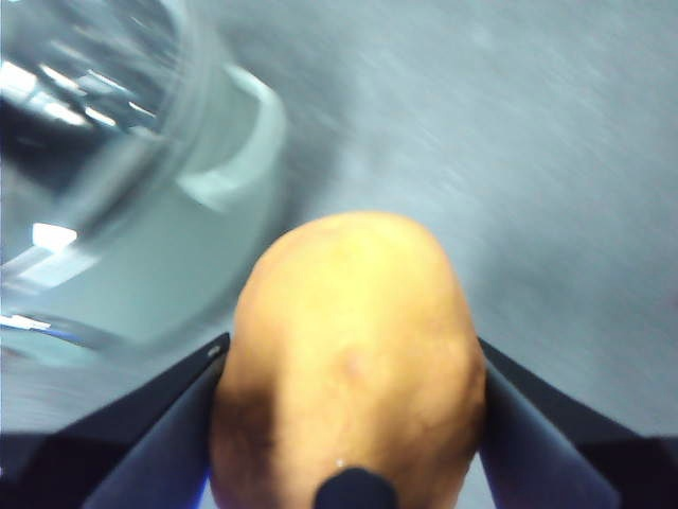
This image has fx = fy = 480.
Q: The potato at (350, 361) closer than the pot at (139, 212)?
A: yes
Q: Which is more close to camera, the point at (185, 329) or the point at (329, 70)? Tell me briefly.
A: The point at (185, 329) is closest.
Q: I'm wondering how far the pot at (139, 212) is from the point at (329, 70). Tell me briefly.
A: I'd say 242 millimetres.
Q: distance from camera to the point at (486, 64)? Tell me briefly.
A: Somewhere near 381 millimetres.
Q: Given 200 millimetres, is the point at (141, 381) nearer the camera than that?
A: no
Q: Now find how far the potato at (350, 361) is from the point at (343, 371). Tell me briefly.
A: Looks like 2 millimetres.
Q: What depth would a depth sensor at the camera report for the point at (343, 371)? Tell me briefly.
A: Somewhere near 80 millimetres.
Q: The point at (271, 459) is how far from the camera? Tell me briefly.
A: Somewhere near 81 millimetres.
